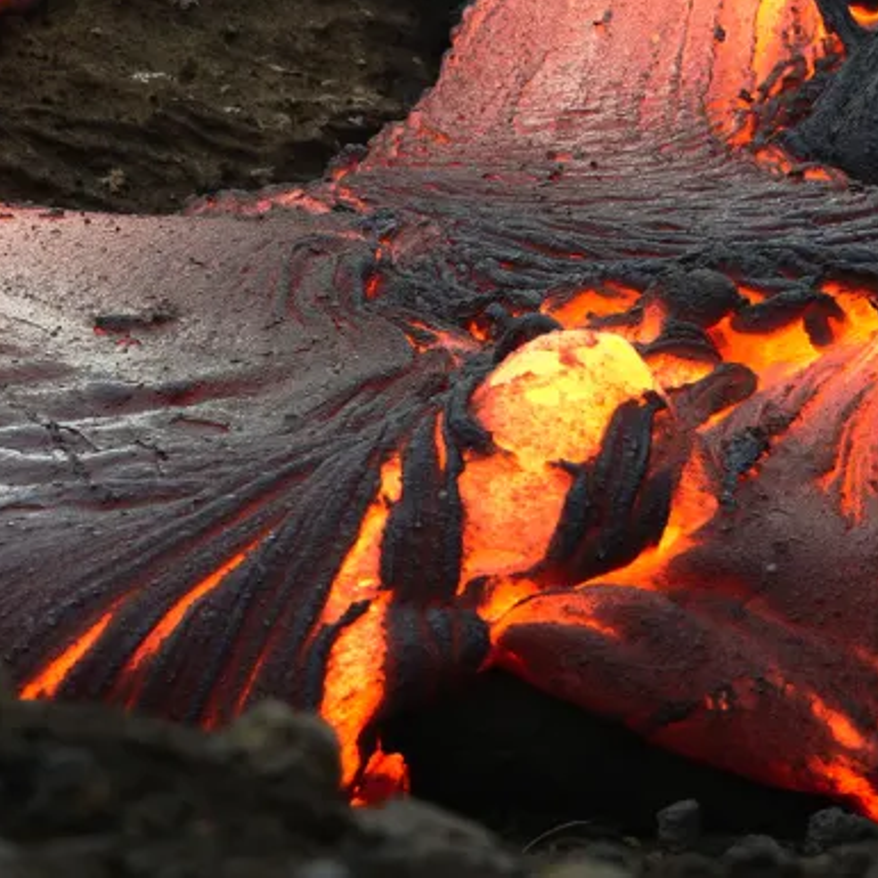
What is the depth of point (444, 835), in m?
1.177
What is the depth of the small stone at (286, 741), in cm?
123.9
